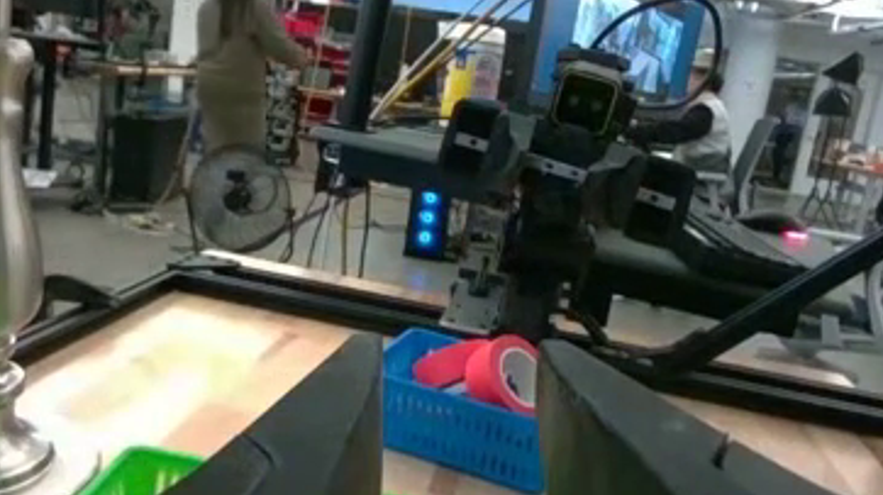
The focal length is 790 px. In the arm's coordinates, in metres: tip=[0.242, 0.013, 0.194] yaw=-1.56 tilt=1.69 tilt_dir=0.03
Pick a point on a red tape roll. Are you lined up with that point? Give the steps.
Red tape roll: at (498, 371)
Going straight down, the gripper lands: below the picture
Error right in the picture ≈ 0.080 m
Error up in the picture ≈ 0.380 m
Picture right, in the arm's axes = (cos(yaw), sin(yaw)) = (cos(-1.56), sin(-1.56)) = (0.011, -1.000)
Picture up, in the arm's axes = (-sin(yaw), cos(yaw)) = (1.000, 0.011)
Move = error right × picture right + error up × picture up = 0.080 × (0.011, -1.000) + 0.380 × (1.000, 0.011) = (0.381, -0.076) m
Target = tip + move = (0.242, 0.013) + (0.381, -0.076) = (0.623, -0.063) m
Length of the move = √(0.381² + (-0.076)²) = 0.389 m
Lined up (within 0.02 m)? 0.389 ≥ 0.02, so no
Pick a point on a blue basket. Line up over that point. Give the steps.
Blue basket: at (450, 430)
Going straight down, the gripper lands: below the picture
Error right in the picture ≈ 0.053 m
Error up in the picture ≈ 0.363 m
Picture right, in the arm's axes = (cos(yaw), sin(yaw)) = (cos(-1.56), sin(-1.56)) = (0.011, -1.000)
Picture up, in the arm's axes = (-sin(yaw), cos(yaw)) = (1.000, 0.011)
Move = error right × picture right + error up × picture up = 0.053 × (0.011, -1.000) + 0.363 × (1.000, 0.011) = (0.364, -0.049) m
Target = tip + move = (0.242, 0.013) + (0.364, -0.049) = (0.606, -0.036) m
Length of the move = √(0.364² + (-0.049)²) = 0.367 m
Lined up already (within 0.02 m)? 0.367 ≥ 0.02, so no
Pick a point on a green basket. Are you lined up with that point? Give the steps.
Green basket: at (147, 469)
Going straight down, the gripper lands: below the picture
Error right in the picture ≈ -0.104 m
Error up in the picture ≈ 0.235 m
Picture right, in the arm's axes = (cos(yaw), sin(yaw)) = (cos(-1.56), sin(-1.56)) = (0.011, -1.000)
Picture up, in the arm's axes = (-sin(yaw), cos(yaw)) = (1.000, 0.011)
Move = error right × picture right + error up × picture up = -0.104 × (0.011, -1.000) + 0.235 × (1.000, 0.011) = (0.234, 0.107) m
Target = tip + move = (0.242, 0.013) + (0.234, 0.107) = (0.476, 0.120) m
Length of the move = √(0.234² + 0.107²) = 0.257 m
Lined up (within 0.02 m)? 0.257 ≥ 0.02, so no
